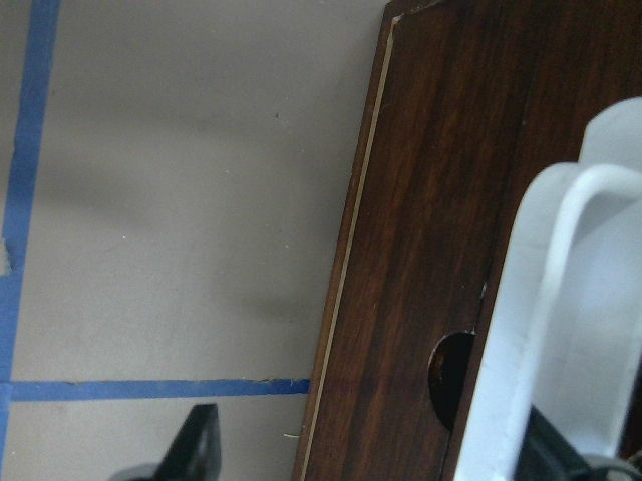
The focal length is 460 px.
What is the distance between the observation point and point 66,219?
211 millimetres

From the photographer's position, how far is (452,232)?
194 millimetres

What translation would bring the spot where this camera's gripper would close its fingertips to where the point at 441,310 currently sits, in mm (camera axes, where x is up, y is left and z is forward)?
(30, -37, 34)

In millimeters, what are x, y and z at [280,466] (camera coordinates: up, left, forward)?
(-143, 29, 288)

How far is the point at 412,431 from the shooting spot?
0.201 metres

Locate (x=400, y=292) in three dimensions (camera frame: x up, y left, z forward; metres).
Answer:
(-0.026, -0.035, 0.219)

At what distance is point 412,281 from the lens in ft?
0.698

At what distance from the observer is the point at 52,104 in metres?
0.201

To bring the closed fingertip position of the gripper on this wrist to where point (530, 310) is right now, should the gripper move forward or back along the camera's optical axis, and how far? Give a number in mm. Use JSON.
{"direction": "back", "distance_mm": 48}

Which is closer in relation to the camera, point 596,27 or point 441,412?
point 596,27

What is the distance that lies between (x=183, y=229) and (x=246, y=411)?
114 mm

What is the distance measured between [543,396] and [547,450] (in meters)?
0.022

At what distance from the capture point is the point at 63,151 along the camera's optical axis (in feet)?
0.676

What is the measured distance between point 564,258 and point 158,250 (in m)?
0.186

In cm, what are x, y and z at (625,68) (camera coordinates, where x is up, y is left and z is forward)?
(5.1, -8.9, 13.8)

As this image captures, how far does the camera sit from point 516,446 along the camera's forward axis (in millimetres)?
116

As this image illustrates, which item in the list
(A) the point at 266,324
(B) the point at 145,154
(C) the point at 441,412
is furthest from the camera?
(A) the point at 266,324

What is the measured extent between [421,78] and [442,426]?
0.518ft

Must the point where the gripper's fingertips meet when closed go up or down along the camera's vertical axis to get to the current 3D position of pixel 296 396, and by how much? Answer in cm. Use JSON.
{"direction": "down", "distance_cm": 3.8}

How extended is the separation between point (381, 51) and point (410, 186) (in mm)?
89

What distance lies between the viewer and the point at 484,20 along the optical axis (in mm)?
192

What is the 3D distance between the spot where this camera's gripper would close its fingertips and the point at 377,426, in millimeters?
72

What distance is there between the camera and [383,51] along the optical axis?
25.8 cm

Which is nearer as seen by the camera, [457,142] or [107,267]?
[457,142]

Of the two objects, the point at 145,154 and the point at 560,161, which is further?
the point at 145,154

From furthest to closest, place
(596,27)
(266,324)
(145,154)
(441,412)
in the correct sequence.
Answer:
1. (266,324)
2. (145,154)
3. (441,412)
4. (596,27)

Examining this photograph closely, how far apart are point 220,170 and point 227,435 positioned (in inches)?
5.98
